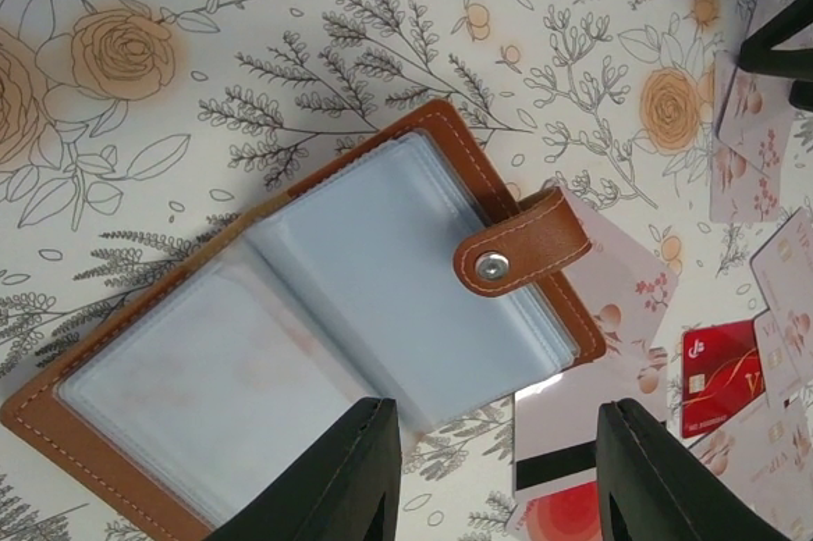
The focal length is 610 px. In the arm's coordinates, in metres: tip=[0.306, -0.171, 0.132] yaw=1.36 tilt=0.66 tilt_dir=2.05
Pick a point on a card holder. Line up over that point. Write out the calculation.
Card holder: pixel (333, 305)
Where the gripper would land: (322, 314)
Gap right in the image ≈ 0.003 m
Gap up in the image ≈ 0.003 m
Image right, in the arm's axes = (cos(yaw), sin(yaw)) = (cos(1.36), sin(1.36)) = (0.209, 0.978)
Image up, in the arm's axes = (-sin(yaw), cos(yaw)) = (-0.978, 0.209)
Move = gap right × image right + gap up × image up = 0.003 × (0.209, 0.978) + 0.003 × (-0.978, 0.209) = (-0.002, 0.004) m
Goal = tip + move = (0.306, -0.171) + (-0.002, 0.004) = (0.304, -0.167) m
Distance to move = √((-0.002)² + 0.004²) = 0.004 m
Lined up before the move (within 0.02 m)? 0.004 < 0.02, so yes
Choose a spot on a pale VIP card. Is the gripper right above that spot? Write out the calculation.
Pale VIP card: pixel (805, 295)
Where the gripper would land: (322, 314)
Gap right in the image ≈ 0.274 m
Gap up in the image ≈ -0.022 m (measured parallel to the ground, though from here the point appears above the landing spot)
Image right, in the arm's axes = (cos(yaw), sin(yaw)) = (cos(1.36), sin(1.36)) = (0.209, 0.978)
Image up, in the arm's axes = (-sin(yaw), cos(yaw)) = (-0.978, 0.209)
Move = gap right × image right + gap up × image up = 0.274 × (0.209, 0.978) + (-0.022) × (-0.978, 0.209) = (0.079, 0.263) m
Goal = tip + move = (0.306, -0.171) + (0.079, 0.263) = (0.385, 0.092) m
Distance to move = √(0.079² + 0.263²) = 0.275 m
Lined up (within 0.02 m)? 0.275 ≥ 0.02, so no
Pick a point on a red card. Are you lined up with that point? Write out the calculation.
Red card: pixel (723, 365)
Where the gripper would land: (322, 314)
Gap right in the image ≈ 0.207 m
Gap up in the image ≈ -0.052 m
Image right, in the arm's axes = (cos(yaw), sin(yaw)) = (cos(1.36), sin(1.36)) = (0.209, 0.978)
Image up, in the arm's axes = (-sin(yaw), cos(yaw)) = (-0.978, 0.209)
Move = gap right × image right + gap up × image up = 0.207 × (0.209, 0.978) + (-0.052) × (-0.978, 0.209) = (0.094, 0.192) m
Goal = tip + move = (0.306, -0.171) + (0.094, 0.192) = (0.400, 0.021) m
Distance to move = √(0.094² + 0.192²) = 0.214 m
Lined up (within 0.02 m)? 0.214 ≥ 0.02, so no
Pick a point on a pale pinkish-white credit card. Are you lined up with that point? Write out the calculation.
Pale pinkish-white credit card: pixel (755, 452)
Where the gripper would land: (322, 314)
Gap right in the image ≈ 0.235 m
Gap up in the image ≈ -0.104 m
Image right, in the arm's axes = (cos(yaw), sin(yaw)) = (cos(1.36), sin(1.36)) = (0.209, 0.978)
Image up, in the arm's axes = (-sin(yaw), cos(yaw)) = (-0.978, 0.209)
Move = gap right × image right + gap up × image up = 0.235 × (0.209, 0.978) + (-0.104) × (-0.978, 0.209) = (0.151, 0.208) m
Goal = tip + move = (0.306, -0.171) + (0.151, 0.208) = (0.457, 0.037) m
Distance to move = √(0.151² + 0.208²) = 0.257 m
Lined up (within 0.02 m)? 0.257 ≥ 0.02, so no
